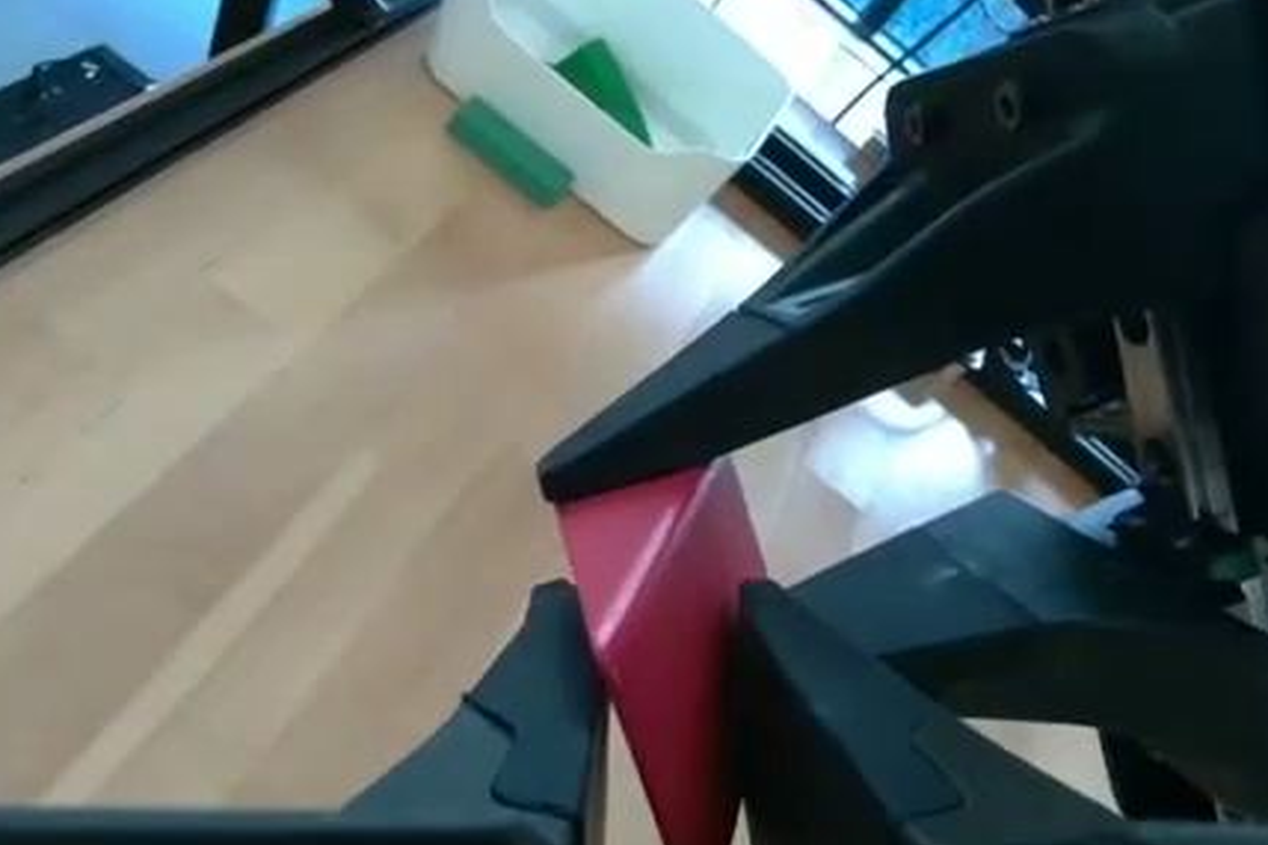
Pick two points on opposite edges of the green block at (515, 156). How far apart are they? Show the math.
True size ≈ 7.6 cm
Endpoints: (457, 110), (561, 193)
Size in pixels = √((561 - 457)² + (193 - 110)²) = 133 px
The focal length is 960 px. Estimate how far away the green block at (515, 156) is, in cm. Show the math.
Depth = focal length × true size / size in pixels = 960 × 7.6 / 133 = 54.9 cm
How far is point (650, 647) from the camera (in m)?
0.090
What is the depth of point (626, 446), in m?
0.120
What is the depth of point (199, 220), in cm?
43.5
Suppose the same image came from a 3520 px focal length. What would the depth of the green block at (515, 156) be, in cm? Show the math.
Depth = focal length × true size / size in pixels = 3520 × 7.6 / 133 = 201.1 cm
